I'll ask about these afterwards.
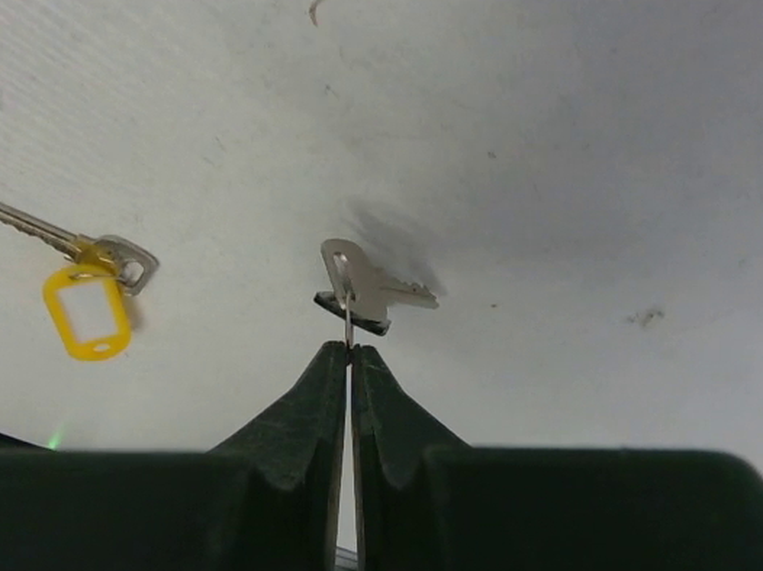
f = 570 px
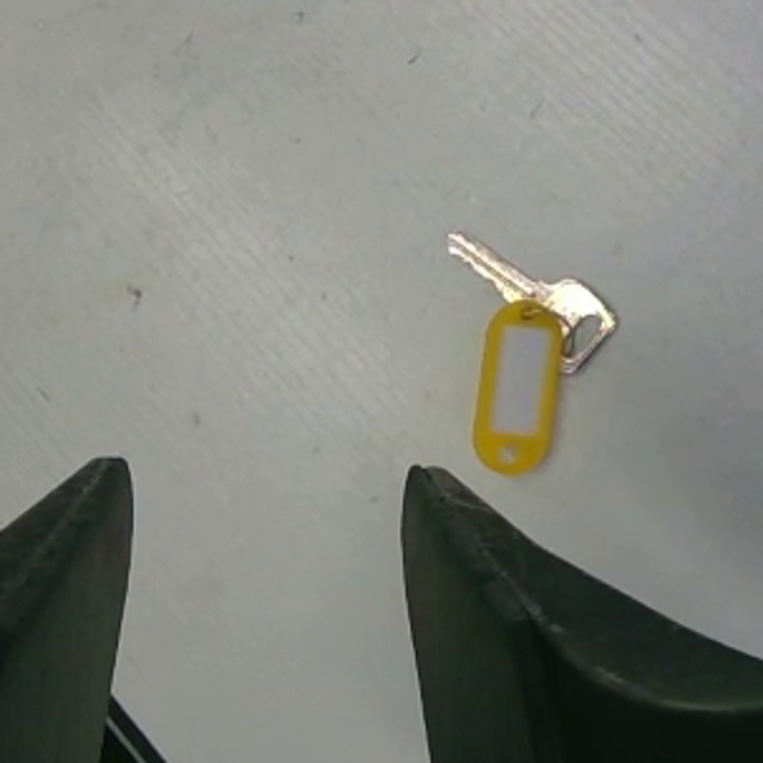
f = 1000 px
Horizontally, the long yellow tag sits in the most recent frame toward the right.
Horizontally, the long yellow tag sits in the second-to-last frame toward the left.
